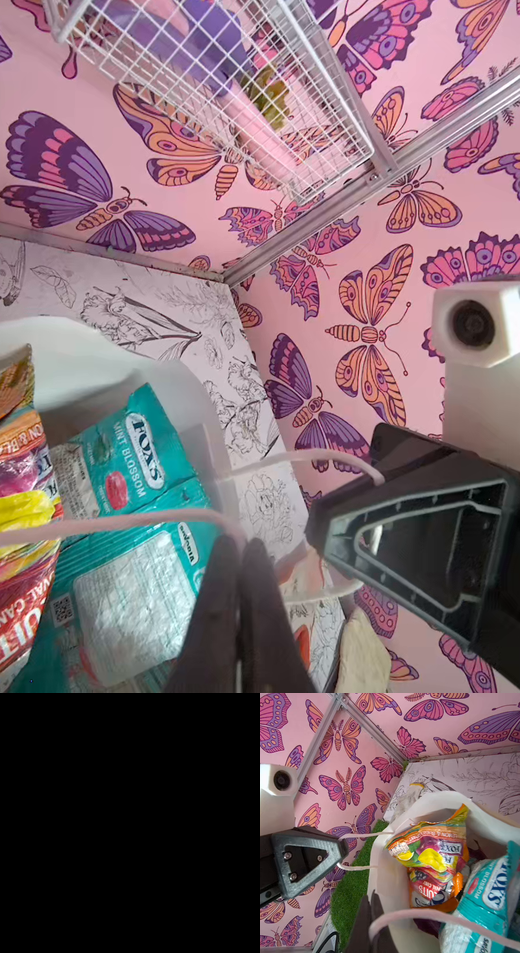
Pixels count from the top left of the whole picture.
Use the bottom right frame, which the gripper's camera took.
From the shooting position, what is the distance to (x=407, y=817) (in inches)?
8.93

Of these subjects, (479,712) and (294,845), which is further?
(479,712)

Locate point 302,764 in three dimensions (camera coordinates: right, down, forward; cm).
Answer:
(-31.9, -19.8, 48.7)

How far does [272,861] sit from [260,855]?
1.5 cm

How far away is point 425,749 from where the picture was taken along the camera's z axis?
63.2 cm

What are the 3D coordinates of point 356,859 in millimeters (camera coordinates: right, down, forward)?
(-165, 163, 685)

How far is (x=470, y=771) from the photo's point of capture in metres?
0.484

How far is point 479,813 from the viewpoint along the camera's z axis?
185mm

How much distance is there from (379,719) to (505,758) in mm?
435

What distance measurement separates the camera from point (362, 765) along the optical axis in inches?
25.67

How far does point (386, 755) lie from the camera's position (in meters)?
0.712

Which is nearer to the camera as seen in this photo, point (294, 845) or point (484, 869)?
point (294, 845)

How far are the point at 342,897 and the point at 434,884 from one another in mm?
579

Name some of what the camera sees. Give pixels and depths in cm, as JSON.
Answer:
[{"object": "teal packet", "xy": [491, 895], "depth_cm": 15.8}]

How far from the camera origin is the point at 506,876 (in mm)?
159

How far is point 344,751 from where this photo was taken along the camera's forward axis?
1.938 feet

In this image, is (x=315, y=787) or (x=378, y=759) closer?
(x=315, y=787)

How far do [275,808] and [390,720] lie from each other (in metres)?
0.545
